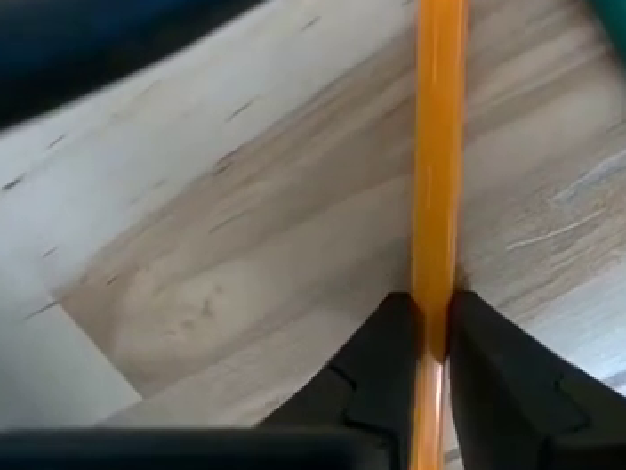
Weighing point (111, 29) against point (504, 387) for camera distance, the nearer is point (504, 387).
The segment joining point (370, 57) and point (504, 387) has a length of 53 millimeters.
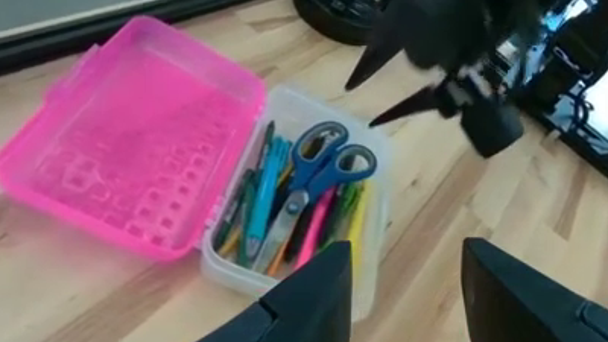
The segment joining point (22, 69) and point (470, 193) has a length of 453 millimeters.
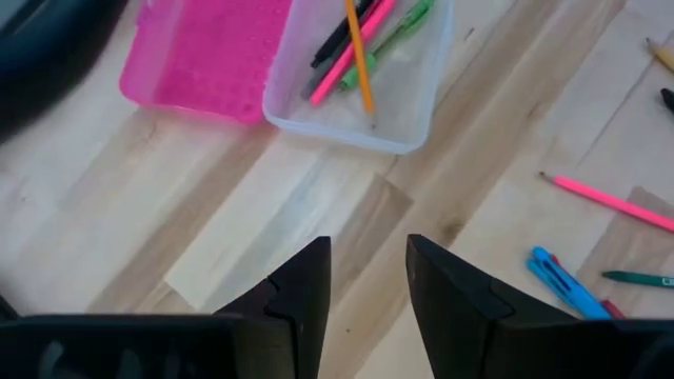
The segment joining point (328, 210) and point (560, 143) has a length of 201 millimeters.
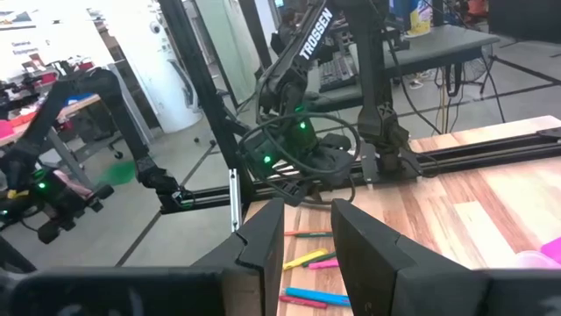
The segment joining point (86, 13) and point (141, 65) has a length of 1052 millimeters.
